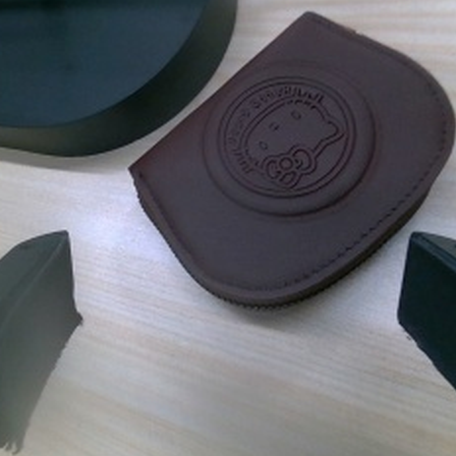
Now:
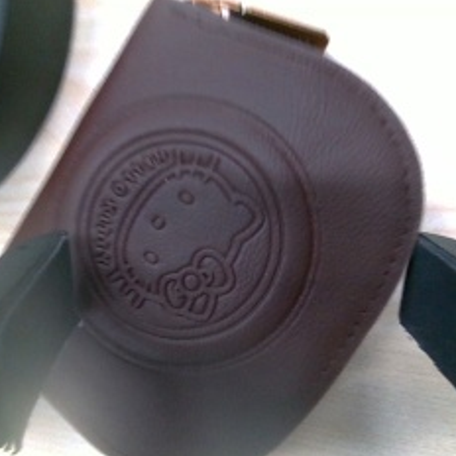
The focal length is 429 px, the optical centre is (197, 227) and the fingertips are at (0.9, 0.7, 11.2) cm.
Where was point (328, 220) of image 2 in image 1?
[386, 141]
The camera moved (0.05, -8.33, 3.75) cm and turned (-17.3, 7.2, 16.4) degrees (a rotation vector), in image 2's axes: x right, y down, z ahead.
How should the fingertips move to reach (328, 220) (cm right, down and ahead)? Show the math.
In image 1: (386, 141)
Lens distortion: small
Without the rotation = (386, 141) rotated by (17.3, -7.2, -16.4) degrees = (292, -47)
Shift in y = -47 - 220 = -267 px
Pixels from centre = -47 - 227 = -274 px
Depth = (focal length * move down - pixels from centre * move ahead) / shift = (429 * (-8.33) - (-274) * 3.75) / (-267) = (-3573.57 - (-1027.5)) / (-267) = -2546.07 / (-267) = 9.5 cm
Right of the camera = (x - centre x) * depth / focal length = (328 - 197) * 9.5 / 429 = 2.9 cm
Down from the camera = (y - centre y) * depth / focal length = (220 - 227) * 9.5 / 429 = -0.2 cm
Offset = (right, down, depth) - fingertips = (2.9, -0.2, 9.5) - (0.9, 0.7, 11.2) = (2.0, -0.9, -1.7) cm
Is that point where the fingertips would close? maybe
